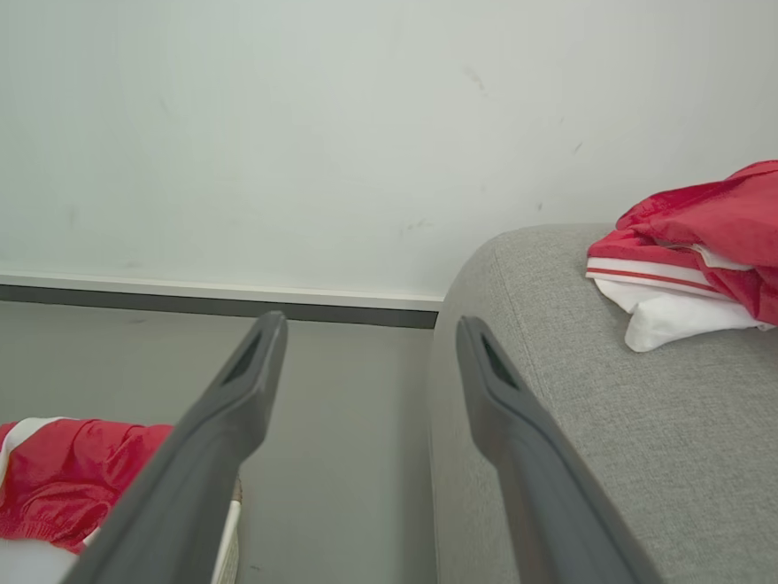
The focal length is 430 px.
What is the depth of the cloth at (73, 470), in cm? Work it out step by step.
Real span ≈ 13.2 cm
Edges: (57, 546), (84, 420)
Apparent span = √((84 - 57)² + (546 - 420)²) = 129 px
Distance from the camera = focal length · real span / apparent span = 430 · 13.2 / 129 = 44.0 cm
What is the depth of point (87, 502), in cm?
44.3
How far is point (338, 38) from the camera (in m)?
0.546
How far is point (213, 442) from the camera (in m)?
0.074
